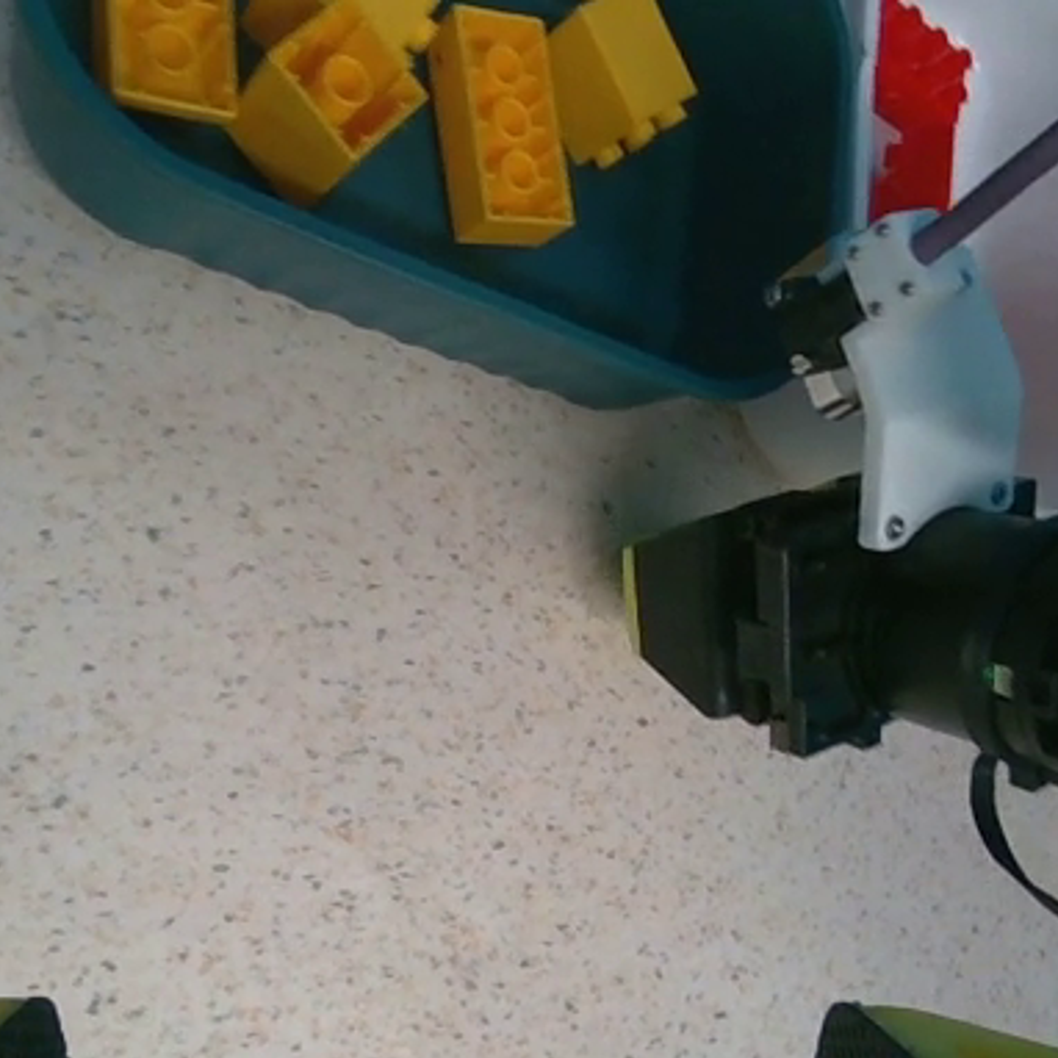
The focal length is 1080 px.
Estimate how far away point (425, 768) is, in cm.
32.9
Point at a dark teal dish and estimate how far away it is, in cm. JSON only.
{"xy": [632, 311], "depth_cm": 37.0}
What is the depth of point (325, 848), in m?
0.312
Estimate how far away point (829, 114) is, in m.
0.338
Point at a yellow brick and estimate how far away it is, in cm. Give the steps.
Pixel: (491, 56)
Endpoints: (441, 134), (556, 116)
Apparent size = sqrt((556 - 441)^2 + (134 - 116)^2) = 116 px
Real size: about 3.7 cm
Distance = focal length * real size / apparent size = 1080 * 3.7 / 116 = 34.4 cm
